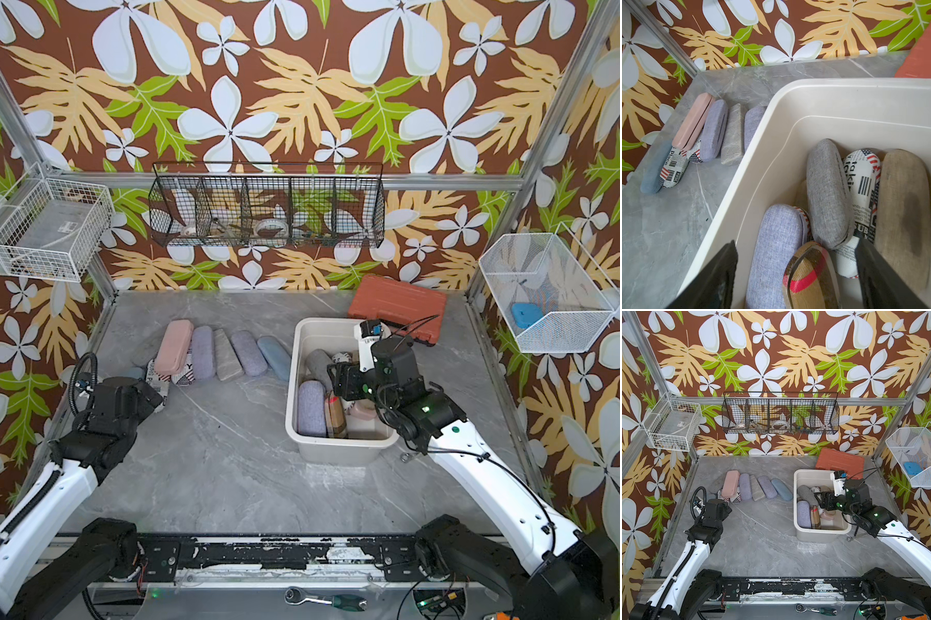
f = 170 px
Prompt: Relative to my fingertips, how far to the side is the grey case at column 827, row 193?
Response: Right: 44 millimeters

Prompt: Relative to my fingertips, how far to the side is the cream-white tub at column 892, row 85?
Response: Right: 103 millimeters

Prompt: Relative to my fingertips, how far to the side is the tan woven case at column 903, row 214?
Response: Right: 128 millimeters

Prompt: Relative to my fingertips, how far to the side is the beige plaid case at column 808, row 278?
Response: Right: 16 millimeters

Prompt: wrist camera vertical offset from the tool axis to the cream-white tub at column 892, row 85
Response: Up: 67 millimeters

Prompt: What forward advance puts the fingertips level with the cream-white tub at column 892, row 85?
Response: 127 millimeters

Prompt: If I want the jaws centered on the beige plaid case at column 808, row 278 vertically in the wrist view, how far up or down do I go?
Response: Down: 83 millimeters

